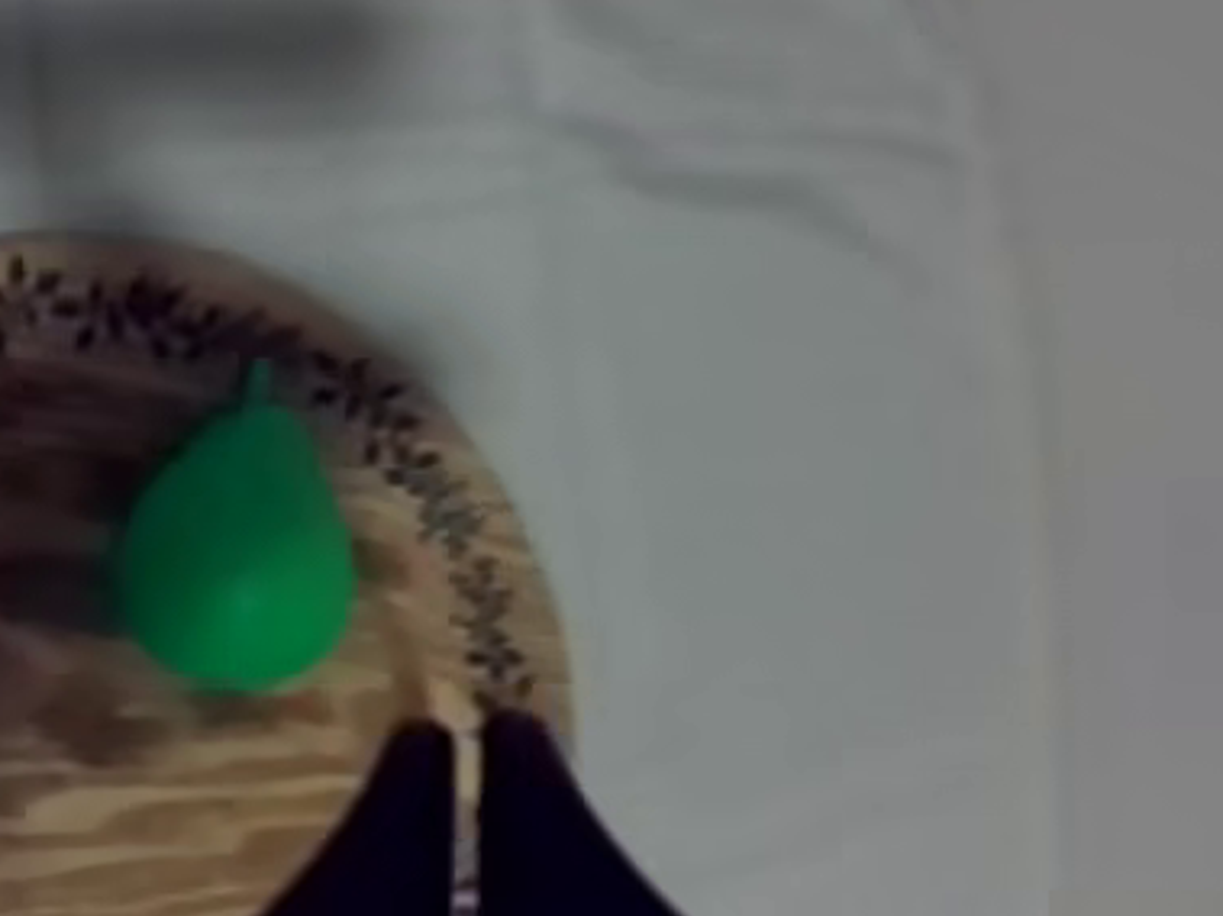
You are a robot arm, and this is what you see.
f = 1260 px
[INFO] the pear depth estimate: 308 millimeters
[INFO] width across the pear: 64 millimeters
